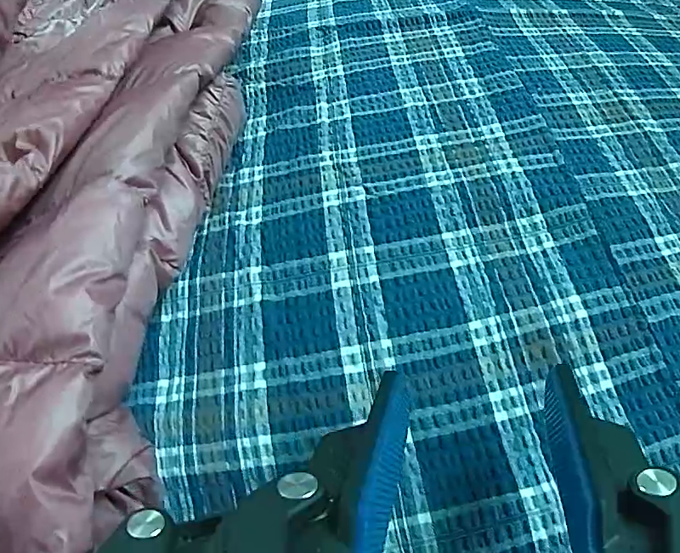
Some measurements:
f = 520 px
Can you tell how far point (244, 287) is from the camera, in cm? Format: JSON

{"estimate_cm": 17.3}

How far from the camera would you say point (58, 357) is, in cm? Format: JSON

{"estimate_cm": 12.0}

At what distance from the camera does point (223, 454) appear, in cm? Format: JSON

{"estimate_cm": 14.0}

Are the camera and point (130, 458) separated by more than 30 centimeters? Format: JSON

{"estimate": false}

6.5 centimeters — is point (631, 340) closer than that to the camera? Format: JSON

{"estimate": false}

